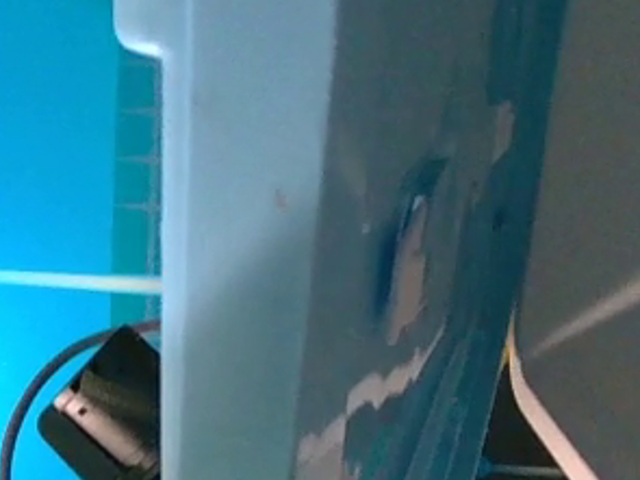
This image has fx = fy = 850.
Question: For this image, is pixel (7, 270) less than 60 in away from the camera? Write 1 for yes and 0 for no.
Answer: 1

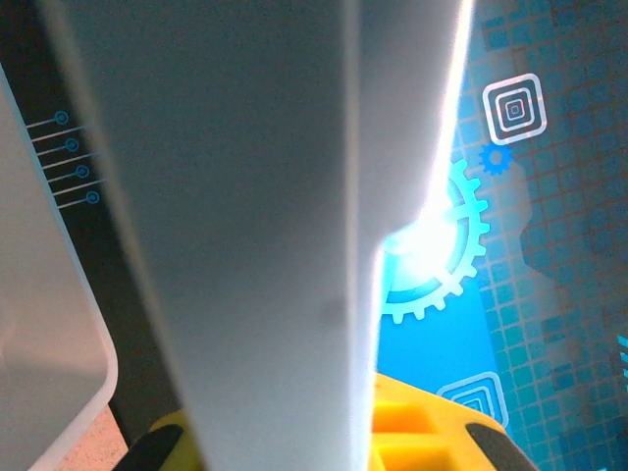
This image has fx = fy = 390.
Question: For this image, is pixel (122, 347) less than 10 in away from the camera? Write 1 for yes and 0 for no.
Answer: 0

